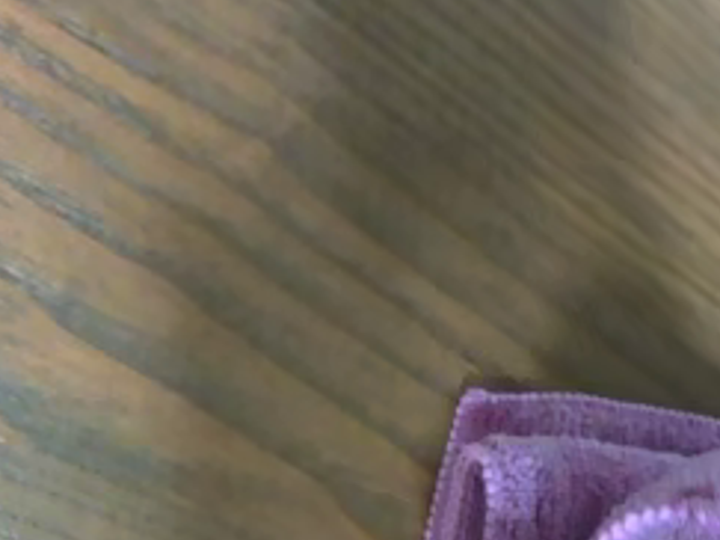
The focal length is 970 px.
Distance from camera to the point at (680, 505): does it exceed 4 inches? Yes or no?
yes
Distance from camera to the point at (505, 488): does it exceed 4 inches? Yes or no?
yes
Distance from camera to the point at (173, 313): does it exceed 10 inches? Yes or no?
no
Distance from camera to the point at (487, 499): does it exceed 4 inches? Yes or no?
yes
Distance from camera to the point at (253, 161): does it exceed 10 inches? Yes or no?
no
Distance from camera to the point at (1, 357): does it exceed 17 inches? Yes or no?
no
